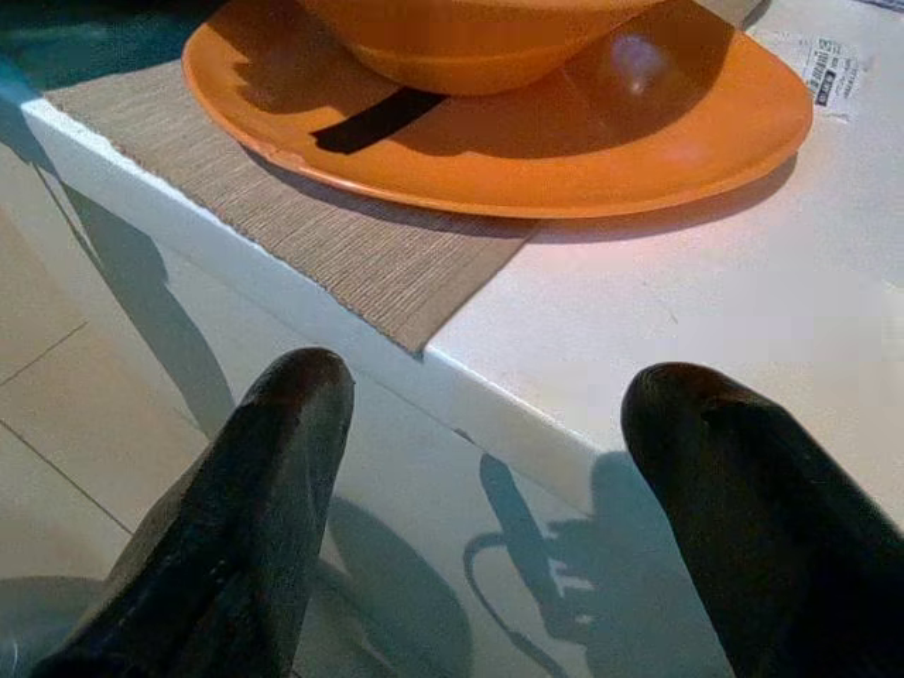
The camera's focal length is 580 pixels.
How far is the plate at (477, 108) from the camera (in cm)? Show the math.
True span ≈ 20.8 cm
Edges: (204, 108), (811, 108)
Span in the image = 811 - 204 = 607 px
Distance = focal length · true span / span in the image = 580 · 20.8 / 607 = 19.9 cm
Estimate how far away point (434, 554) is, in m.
0.336
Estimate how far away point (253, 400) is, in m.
0.079
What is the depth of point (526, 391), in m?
0.152
